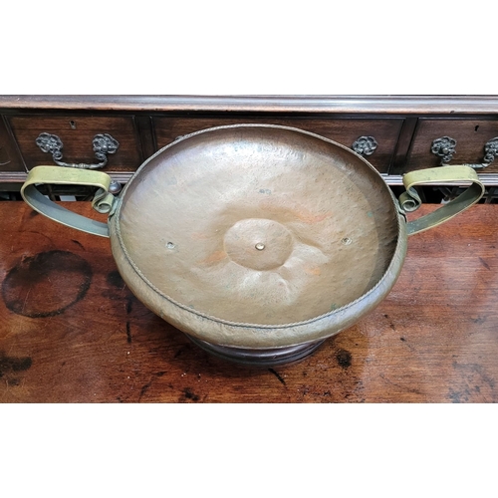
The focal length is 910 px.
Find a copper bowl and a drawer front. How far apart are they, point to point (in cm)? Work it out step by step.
Copper bowl: at (257, 236), depth ~ 113.3 cm
Drawer front: at (309, 124), depth ~ 125.7 cm
Gap across the image ~ 17.2 cm
Depth gap = 125.7 - 113.3 = 12.4 cm
Straight-line distance = sqrt(gap across the image**2 + depth gap**2) = sqrt(17.2**2 + 12.4**2) = 21.2 cm
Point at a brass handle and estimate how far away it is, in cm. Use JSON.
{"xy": [70, 179], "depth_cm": 103.1}
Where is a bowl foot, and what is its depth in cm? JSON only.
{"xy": [259, 354], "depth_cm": 109.7}
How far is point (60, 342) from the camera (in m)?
1.154
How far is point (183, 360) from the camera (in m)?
1.137
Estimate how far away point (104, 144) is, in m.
1.269
